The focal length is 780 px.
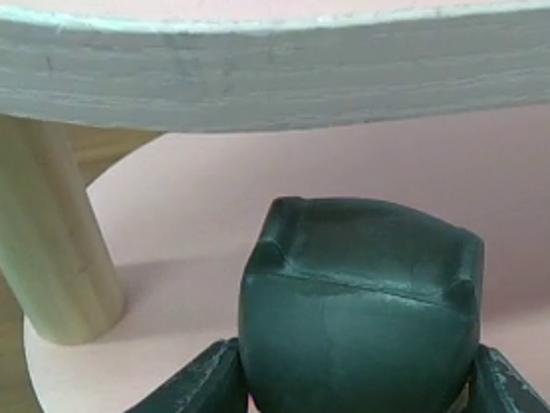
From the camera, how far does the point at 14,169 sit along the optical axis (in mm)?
197

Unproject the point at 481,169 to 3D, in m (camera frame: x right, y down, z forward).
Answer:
(0.080, -0.014, 0.294)

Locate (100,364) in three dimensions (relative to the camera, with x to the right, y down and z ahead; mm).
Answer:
(-53, 49, 249)

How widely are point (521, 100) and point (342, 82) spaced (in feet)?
0.077

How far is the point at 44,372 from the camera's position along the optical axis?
9.80 inches

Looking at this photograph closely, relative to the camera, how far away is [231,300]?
0.856 feet

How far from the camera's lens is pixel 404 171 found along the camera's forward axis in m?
0.296

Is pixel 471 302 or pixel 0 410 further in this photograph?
pixel 0 410

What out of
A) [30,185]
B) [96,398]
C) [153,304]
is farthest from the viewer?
[153,304]

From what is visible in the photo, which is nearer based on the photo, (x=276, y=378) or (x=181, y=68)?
(x=181, y=68)

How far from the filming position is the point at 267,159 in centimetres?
30.6

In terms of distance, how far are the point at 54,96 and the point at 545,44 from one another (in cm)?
5.7

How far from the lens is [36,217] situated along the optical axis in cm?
21.0

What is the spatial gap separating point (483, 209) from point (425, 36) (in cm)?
20.5

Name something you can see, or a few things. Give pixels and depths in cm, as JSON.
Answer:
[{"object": "dark plastic toy", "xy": [358, 304], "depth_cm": 12.4}, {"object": "wooden shelf post", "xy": [10, 211], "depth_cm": 20.7}]

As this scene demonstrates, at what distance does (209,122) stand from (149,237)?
19.4cm

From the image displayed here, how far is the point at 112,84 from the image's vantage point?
9.1 centimetres

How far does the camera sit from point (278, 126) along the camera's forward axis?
9.3cm
